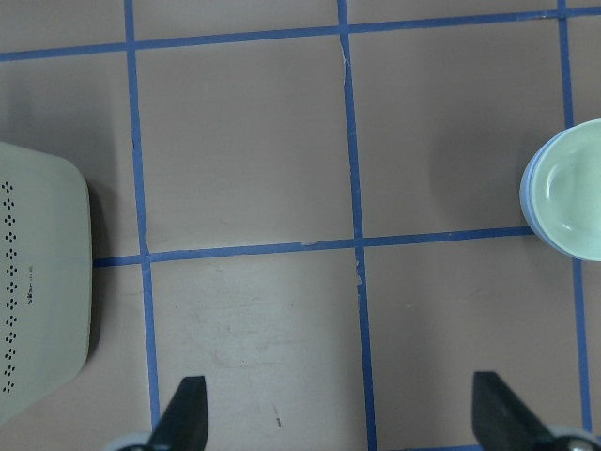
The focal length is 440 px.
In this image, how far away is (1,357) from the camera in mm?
341

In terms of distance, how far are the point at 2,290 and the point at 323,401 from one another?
33.2 centimetres

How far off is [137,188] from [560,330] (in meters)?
0.500

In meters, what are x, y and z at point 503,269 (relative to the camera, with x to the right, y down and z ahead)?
(0.224, 0.047, 0.487)

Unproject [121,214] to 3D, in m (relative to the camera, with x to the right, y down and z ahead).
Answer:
(-0.204, -0.014, 0.490)

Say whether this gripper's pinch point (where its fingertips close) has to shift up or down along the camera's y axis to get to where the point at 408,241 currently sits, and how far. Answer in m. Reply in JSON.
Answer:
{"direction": "up", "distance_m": 0.041}

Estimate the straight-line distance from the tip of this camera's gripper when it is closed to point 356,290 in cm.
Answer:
33.1

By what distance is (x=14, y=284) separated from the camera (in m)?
0.357

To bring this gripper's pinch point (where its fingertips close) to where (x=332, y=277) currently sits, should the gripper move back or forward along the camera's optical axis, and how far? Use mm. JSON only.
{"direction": "forward", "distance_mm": 328}

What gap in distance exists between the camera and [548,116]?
486 millimetres

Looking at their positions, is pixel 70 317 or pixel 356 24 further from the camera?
pixel 356 24

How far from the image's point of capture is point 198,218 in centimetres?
48.9

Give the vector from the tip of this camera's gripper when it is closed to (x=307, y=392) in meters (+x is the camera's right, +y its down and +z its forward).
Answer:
(-0.007, 0.128, 0.328)

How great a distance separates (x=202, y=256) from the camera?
0.490 m

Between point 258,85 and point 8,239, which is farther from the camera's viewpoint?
point 258,85

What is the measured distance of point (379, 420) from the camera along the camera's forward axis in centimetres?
48.8

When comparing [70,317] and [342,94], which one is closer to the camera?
[70,317]

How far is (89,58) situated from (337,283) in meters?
0.376

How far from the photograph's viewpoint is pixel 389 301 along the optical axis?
48.8 cm

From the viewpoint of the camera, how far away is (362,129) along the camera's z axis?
487mm

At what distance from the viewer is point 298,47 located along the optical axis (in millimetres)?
487

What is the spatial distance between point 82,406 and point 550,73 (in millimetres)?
646

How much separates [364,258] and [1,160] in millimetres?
354

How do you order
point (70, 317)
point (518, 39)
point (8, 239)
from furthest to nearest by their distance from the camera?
1. point (518, 39)
2. point (70, 317)
3. point (8, 239)

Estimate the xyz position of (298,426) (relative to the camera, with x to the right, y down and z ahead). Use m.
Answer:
(-0.005, 0.223, 0.489)

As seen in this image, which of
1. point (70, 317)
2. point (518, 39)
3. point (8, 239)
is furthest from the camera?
point (518, 39)

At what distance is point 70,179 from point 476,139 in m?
0.437
